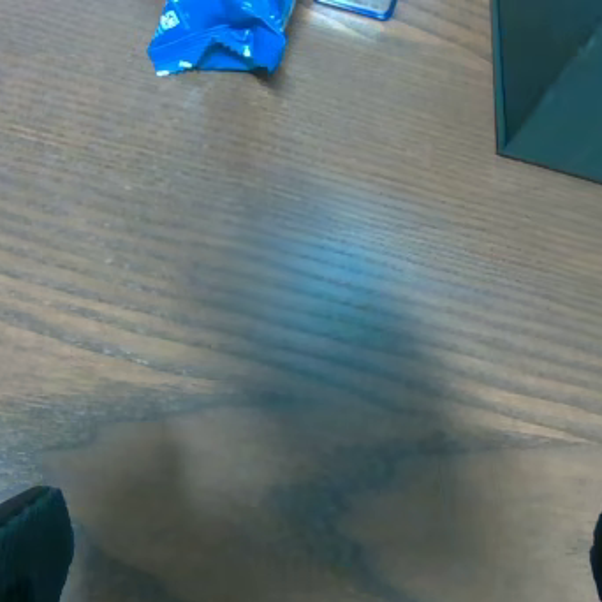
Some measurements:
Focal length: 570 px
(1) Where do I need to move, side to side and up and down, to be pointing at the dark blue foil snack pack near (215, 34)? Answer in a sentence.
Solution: The in-plane displacement between the gripper axis and the dark blue foil snack pack near (215, 34) amounts to 4.5 centimeters to the left and 7.4 centimeters up.
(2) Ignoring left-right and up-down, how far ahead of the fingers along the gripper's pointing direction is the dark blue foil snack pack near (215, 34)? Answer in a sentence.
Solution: The forward distance from the fingertips along the tool axis to the dark blue foil snack pack near (215, 34) is 18.5 centimeters.
